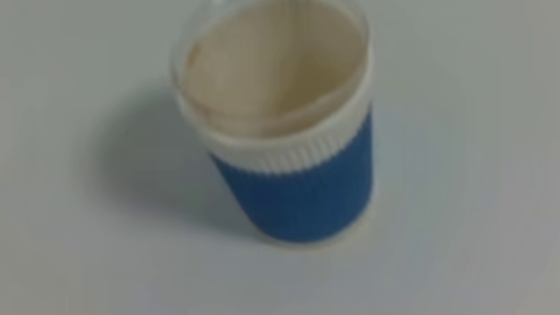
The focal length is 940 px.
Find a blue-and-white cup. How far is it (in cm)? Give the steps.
Position in the image: (273, 62)
Endpoints: (183, 112), (370, 112)
Size in the image = 370 − 183 = 187 px
Physical size ≈ 6.3 cm
Depth = focal length × physical size ÷ size in the image = 940 × 6.3 ÷ 187 = 31.7 cm
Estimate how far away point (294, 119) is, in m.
0.291
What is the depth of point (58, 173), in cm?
43.1
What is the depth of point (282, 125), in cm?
29.3
